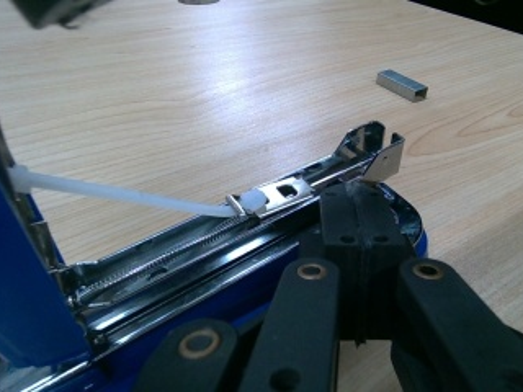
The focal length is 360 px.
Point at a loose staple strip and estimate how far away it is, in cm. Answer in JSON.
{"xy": [402, 84], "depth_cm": 23.5}
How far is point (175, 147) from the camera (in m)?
0.182
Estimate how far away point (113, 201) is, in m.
0.149
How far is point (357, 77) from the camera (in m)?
0.260
